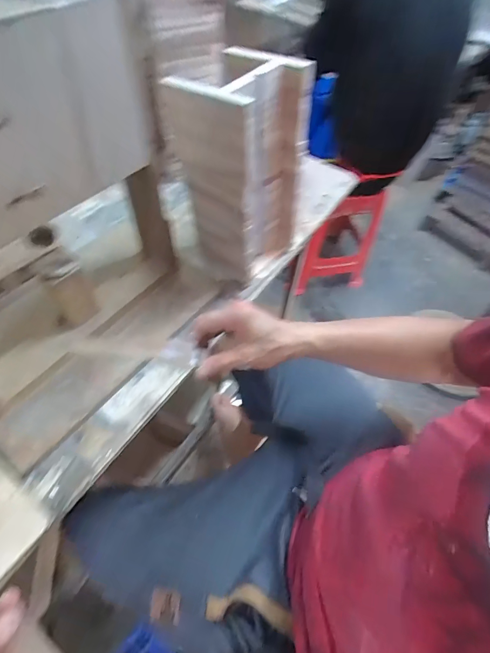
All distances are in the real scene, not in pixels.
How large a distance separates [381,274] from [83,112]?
1.404 meters

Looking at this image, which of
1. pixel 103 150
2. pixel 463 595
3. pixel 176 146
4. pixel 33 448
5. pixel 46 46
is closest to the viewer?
pixel 463 595

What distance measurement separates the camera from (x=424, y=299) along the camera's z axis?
1549 millimetres

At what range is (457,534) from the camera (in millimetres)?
188

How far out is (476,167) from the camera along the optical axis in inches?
57.67

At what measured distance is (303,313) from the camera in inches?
59.28

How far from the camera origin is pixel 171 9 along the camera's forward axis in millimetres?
652

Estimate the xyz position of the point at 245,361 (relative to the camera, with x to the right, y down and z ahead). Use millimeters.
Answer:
(1, 42, 392)

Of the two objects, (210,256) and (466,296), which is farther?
(466,296)

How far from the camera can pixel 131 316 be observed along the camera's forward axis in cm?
61.1

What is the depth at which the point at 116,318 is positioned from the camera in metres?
0.602

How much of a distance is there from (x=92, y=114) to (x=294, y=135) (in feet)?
1.018

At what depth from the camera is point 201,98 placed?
0.421m

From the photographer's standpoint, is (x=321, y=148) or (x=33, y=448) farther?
(x=321, y=148)

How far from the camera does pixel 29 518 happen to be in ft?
1.443

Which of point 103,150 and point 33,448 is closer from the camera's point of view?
point 103,150

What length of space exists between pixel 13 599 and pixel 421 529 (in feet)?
1.019

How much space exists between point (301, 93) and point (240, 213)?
19.6 cm

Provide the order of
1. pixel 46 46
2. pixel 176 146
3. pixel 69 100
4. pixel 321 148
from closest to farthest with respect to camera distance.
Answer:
1. pixel 46 46
2. pixel 69 100
3. pixel 176 146
4. pixel 321 148

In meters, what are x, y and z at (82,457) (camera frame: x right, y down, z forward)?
(-0.243, 0.196, 0.491)

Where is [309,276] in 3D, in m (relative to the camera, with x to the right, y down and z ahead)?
(0.277, -0.215, 1.414)

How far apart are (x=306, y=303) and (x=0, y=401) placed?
3.978 feet

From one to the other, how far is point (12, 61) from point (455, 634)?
1.793ft
